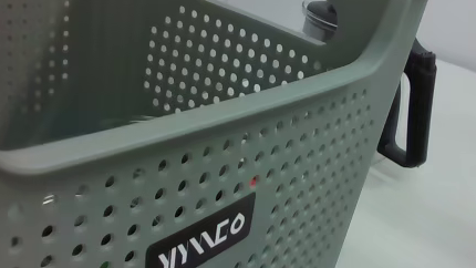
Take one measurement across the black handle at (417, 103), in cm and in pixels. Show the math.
Actual size ~ 9.0 cm
Opposite edges: (398, 163), (434, 54)
Size in pixels = sqrt((434 - 398)**2 + (163 - 54)**2) = 115 px
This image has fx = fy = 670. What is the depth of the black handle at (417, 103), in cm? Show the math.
Distance from the camera = focal length * actual size / size in pixels = 670 * 9.0 / 115 = 52.4 cm
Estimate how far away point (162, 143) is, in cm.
19.6
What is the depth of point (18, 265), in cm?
18.4
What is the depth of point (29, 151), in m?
0.168
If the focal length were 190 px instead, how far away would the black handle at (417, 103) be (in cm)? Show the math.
Distance from the camera = focal length * actual size / size in pixels = 190 * 9.0 / 115 = 14.9 cm
